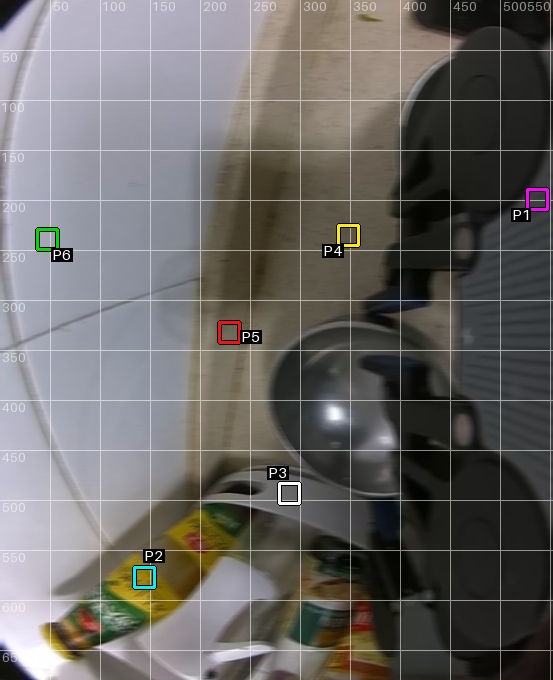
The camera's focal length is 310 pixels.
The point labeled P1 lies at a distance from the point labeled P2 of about 301 millimeters.
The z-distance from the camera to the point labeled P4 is 188 millimeters.
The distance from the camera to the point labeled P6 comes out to 96 millimeters.
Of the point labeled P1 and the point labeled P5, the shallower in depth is the point labeled P1.
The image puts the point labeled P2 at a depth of 177 millimeters.
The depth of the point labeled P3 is 241 millimeters.
